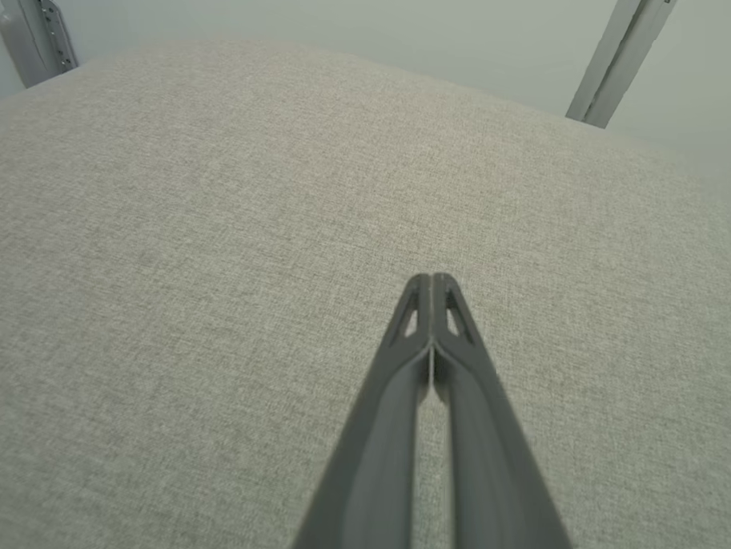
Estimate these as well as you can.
Looking at this photo, is the surface at (495, 445) farther from the camera than the surface at (59, 383)? (yes/no)
No
Looking at this photo, is the surface at (319, 64) farther from the camera than the surface at (683, 230)? (yes/no)
Yes
Looking at this photo, is the surface at (187, 165) farther from the camera than the surface at (579, 369)? (yes/no)
Yes
The surface at (579, 369) is how far from the surface at (319, 64)? Say it as you would aloud.
Thirty-four centimetres
